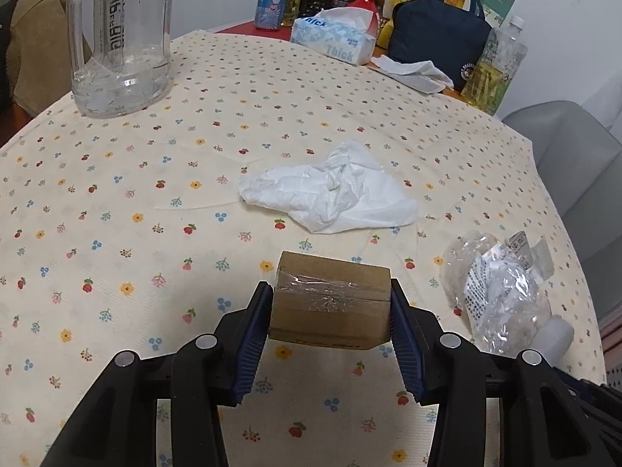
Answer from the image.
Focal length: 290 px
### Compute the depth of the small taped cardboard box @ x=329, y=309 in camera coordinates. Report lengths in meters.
0.100 m

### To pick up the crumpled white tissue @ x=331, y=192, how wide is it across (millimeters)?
50 mm

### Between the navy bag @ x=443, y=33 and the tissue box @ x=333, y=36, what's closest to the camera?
The tissue box

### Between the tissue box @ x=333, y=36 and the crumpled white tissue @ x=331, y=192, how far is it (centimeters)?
38.0 cm

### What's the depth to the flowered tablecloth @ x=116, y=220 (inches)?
5.8 in

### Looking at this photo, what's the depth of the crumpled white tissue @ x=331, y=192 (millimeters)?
179 mm

